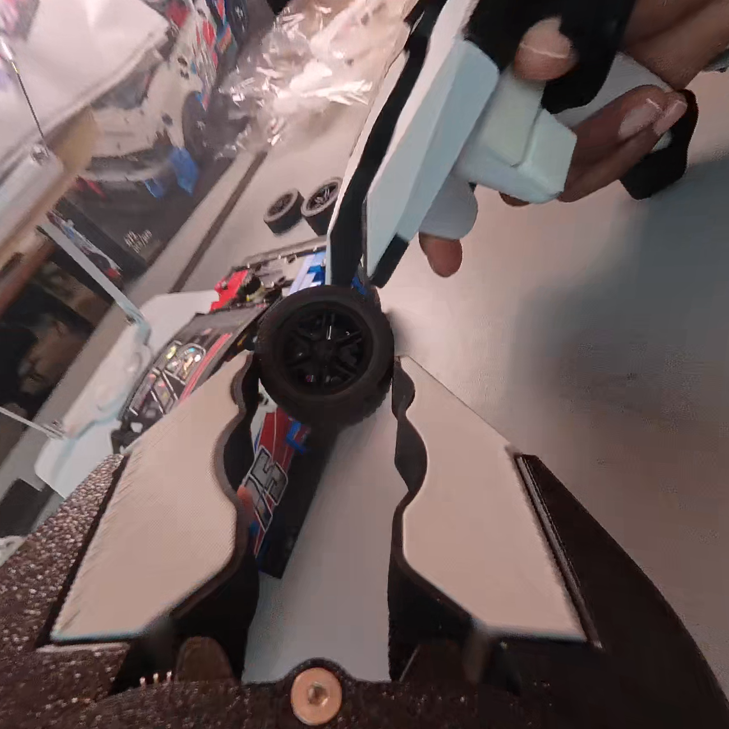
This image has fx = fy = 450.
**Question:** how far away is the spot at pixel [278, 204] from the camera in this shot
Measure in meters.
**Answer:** approx. 0.439m

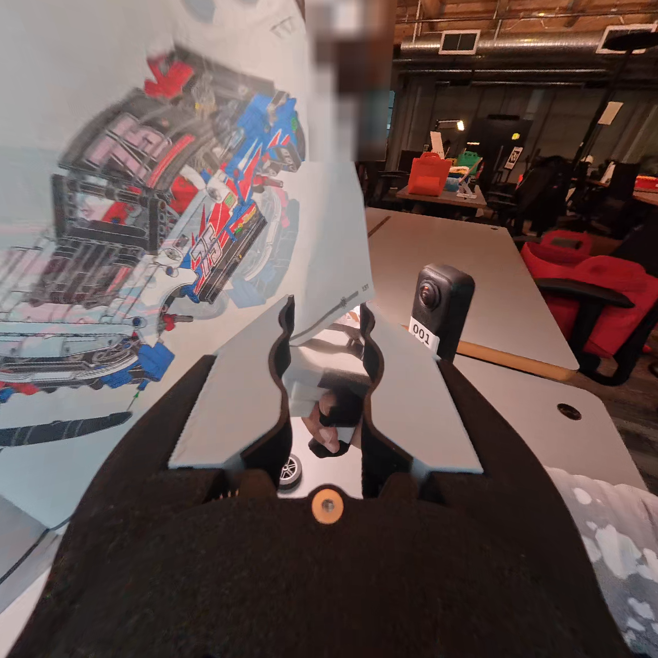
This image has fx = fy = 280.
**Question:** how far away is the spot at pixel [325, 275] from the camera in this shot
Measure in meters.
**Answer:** approx. 0.178m

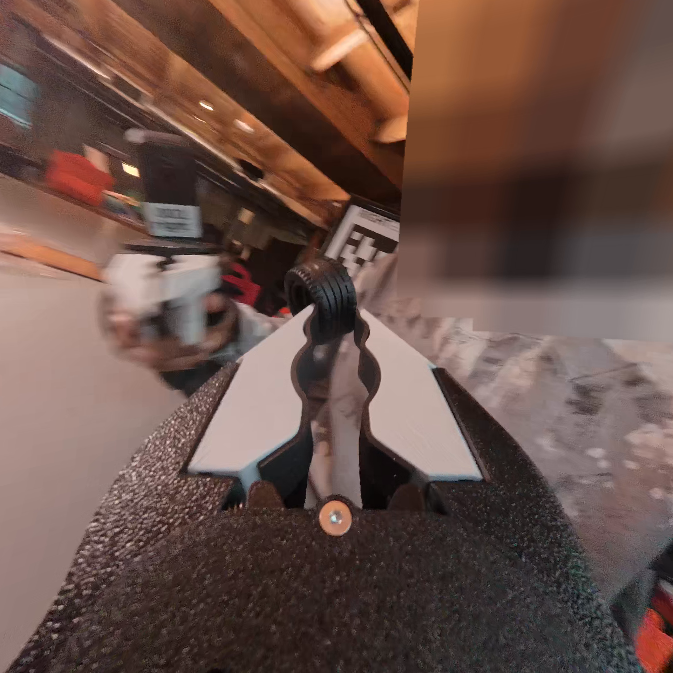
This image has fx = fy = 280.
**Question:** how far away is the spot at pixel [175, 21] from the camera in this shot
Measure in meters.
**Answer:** approx. 2.795m

